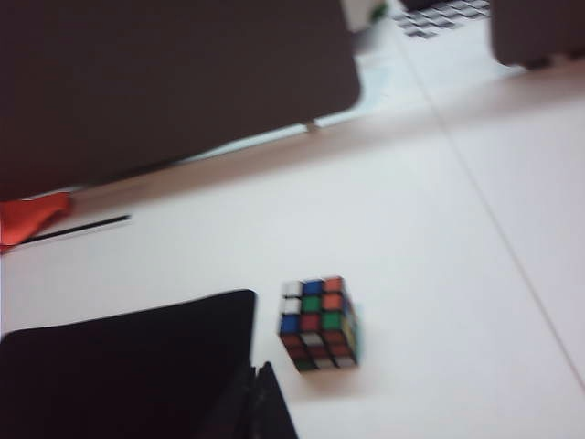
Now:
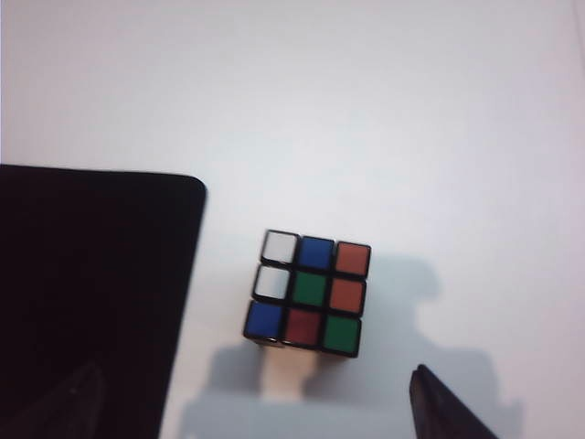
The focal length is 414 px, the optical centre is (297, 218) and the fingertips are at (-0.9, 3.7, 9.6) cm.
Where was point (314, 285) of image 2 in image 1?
[313, 301]
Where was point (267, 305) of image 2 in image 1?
[289, 317]
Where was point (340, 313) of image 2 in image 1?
[329, 311]
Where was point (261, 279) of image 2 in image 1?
[285, 306]
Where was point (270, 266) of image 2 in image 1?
[289, 298]
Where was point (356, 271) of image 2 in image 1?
[336, 289]
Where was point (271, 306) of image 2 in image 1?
[292, 317]
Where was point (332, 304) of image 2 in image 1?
[323, 307]
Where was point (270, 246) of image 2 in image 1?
[287, 289]
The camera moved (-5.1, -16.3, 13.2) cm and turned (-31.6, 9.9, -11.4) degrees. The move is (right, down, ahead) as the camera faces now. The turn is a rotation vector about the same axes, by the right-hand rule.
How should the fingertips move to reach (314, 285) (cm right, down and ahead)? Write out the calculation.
In image 1: (313, 301)
Lens distortion: small
Corrected for the turn = (313, 301) rotated by (31.6, -9.9, 11.4) degrees = (245, 60)
Disparity in y = 60 − 285 = -225 px
Pixels from centre = 60 − 218 = -158 px
Depth = (focal length × move down − pixels from centre × move ahead) / disparity = (414 × (-16.3) − (-158) × 13.2) / (-225) = (-6748.2 − (-2085.6)) / (-225) = -4662.6 / (-225) = 20.7 cm
Right of the camera = (x − centre x) × depth / focal length = (314 − 297) × 20.7 / 414 = 0.8 cm
Down from the camera = (y − centre y) × depth / focal length = (285 − 218) × 20.7 / 414 = 3.3 cm
From the fingertips = (right, down, depth) − fingertips = (0.8, 3.3, 20.7) − (-0.9, 3.7, 9.6) = (1.7, -0.4, 11.1) cm
Between the fingers? no
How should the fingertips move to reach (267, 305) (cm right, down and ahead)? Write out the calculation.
In image 1: (289, 317)
Lens distortion: small
Corrected for the turn = (289, 317) rotated by (31.6, -9.9, 11.4) degrees = (217, 71)
Disparity in y = 71 − 305 = -234 px
Pixels from centre = 71 − 218 = -147 px
Depth = (focal length × move down − pixels from centre × move ahead) / disparity = (414 × (-16.3) − (-147) × 13.2) / (-234) = (-6748.2 − (-1940.4)) / (-234) = -4807.8 / (-234) = 20.5 cm
Right of the camera = (x − centre x) × depth / focal length = (267 − 297) × 20.5 / 414 = -1.5 cm
Down from the camera = (y − centre y) × depth / focal length = (305 − 218) × 20.5 / 414 = 4.3 cm
From the fingertips = (right, down, depth) − fingertips = (-1.5, 4.3, 20.5) − (-0.9, 3.7, 9.6) = (-0.6, 0.6, 10.9) cm
Between the fingers? no
